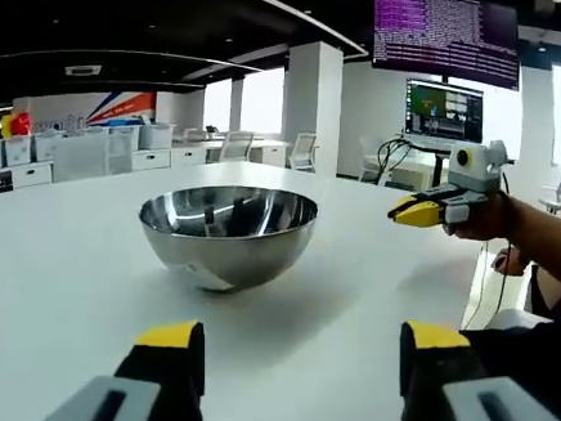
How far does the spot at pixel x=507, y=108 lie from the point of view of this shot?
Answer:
about 2927 mm
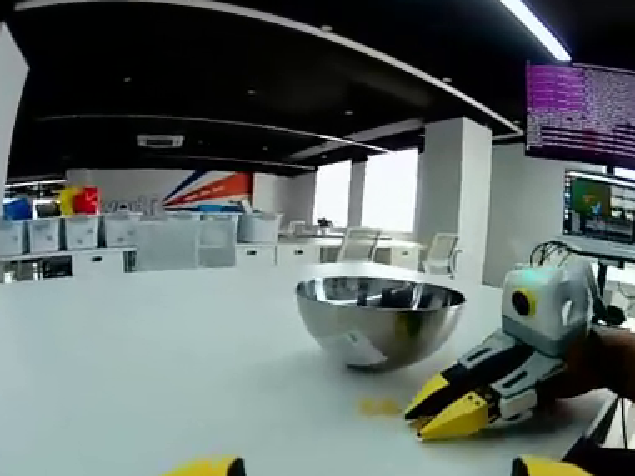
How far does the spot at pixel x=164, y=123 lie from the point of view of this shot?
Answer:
about 5576 mm
